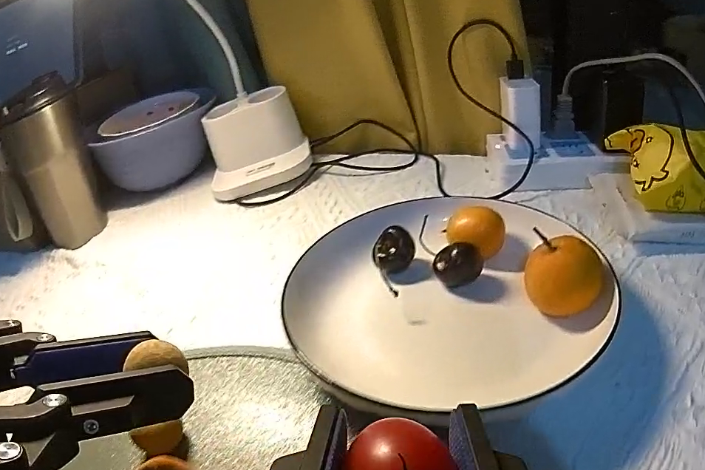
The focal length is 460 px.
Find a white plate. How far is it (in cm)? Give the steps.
Location: (433, 349)
Edge pixels: (281, 306), (619, 306)
Span in the image = 619 - 281 = 338 px
Real span ≈ 17.2 cm
Depth = focal length * real span / span in the image = 460 * 17.2 / 338 = 23.4 cm
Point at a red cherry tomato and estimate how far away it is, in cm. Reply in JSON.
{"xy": [372, 469], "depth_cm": 9.8}
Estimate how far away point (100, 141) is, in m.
0.378
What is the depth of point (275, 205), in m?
0.383
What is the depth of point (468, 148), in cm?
42.2
